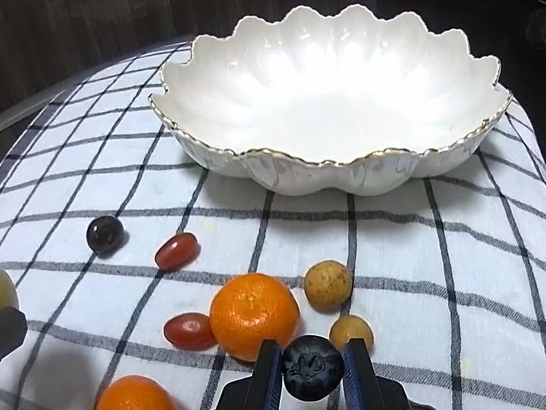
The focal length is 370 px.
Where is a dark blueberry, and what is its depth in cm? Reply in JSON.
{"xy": [313, 367], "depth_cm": 11.1}
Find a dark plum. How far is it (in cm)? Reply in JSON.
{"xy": [105, 234], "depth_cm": 23.2}
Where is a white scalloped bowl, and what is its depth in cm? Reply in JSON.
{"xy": [337, 173], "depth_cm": 20.2}
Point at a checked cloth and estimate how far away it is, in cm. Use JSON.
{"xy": [487, 293], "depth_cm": 20.4}
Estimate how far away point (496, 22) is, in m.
0.451
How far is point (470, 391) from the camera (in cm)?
17.0
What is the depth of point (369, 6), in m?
0.731
